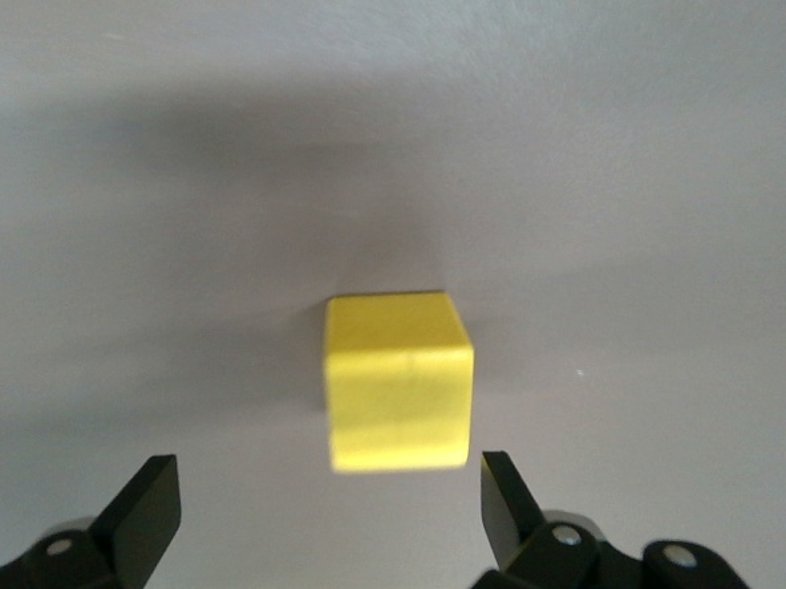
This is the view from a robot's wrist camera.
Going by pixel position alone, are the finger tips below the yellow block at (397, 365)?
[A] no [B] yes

[B] yes

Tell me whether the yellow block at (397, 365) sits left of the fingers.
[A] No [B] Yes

[A] No

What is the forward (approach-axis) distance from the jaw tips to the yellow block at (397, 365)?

19 mm

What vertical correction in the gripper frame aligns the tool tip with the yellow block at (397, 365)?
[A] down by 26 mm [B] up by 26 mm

[B] up by 26 mm

